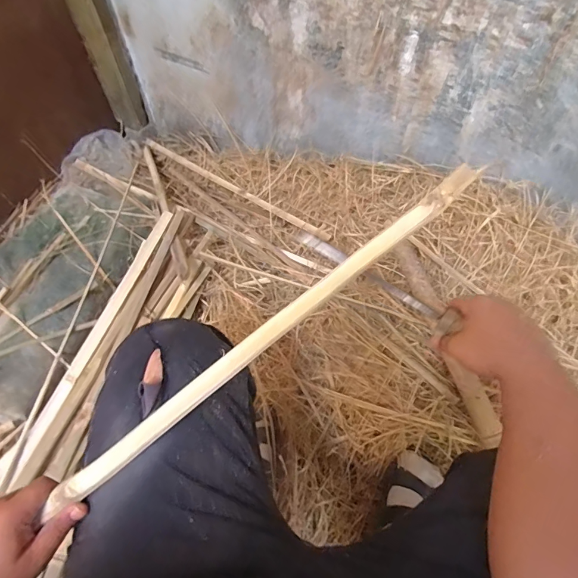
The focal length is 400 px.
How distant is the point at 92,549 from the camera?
0.395 metres

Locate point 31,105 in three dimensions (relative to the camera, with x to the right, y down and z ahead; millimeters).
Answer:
(-704, -502, 1086)

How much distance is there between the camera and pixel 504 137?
29.75 inches

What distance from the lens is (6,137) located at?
42.01 inches

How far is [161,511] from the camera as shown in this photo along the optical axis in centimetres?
39.6

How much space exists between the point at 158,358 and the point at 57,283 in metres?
0.593

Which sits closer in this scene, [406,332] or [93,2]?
[406,332]

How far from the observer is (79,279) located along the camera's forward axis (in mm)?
919

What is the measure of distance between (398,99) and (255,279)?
1.573 feet

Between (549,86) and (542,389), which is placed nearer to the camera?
(542,389)

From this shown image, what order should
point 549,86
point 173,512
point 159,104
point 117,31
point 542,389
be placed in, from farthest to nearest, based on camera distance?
point 159,104
point 117,31
point 549,86
point 173,512
point 542,389

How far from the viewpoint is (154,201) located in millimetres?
1041

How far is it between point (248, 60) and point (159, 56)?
303 mm

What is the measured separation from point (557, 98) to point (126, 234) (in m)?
0.909

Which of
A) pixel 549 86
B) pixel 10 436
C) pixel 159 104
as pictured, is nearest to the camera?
pixel 549 86

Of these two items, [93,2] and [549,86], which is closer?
[549,86]

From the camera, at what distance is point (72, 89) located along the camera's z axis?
1.174m

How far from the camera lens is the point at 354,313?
0.818 m

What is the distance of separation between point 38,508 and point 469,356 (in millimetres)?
457

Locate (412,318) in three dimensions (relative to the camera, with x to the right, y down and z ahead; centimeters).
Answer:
(24.9, 5.9, 79.9)

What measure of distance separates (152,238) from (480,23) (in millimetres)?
750

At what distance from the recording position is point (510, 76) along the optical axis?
67.3cm

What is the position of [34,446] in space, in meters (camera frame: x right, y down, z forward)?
(-0.472, 0.292, 0.735)
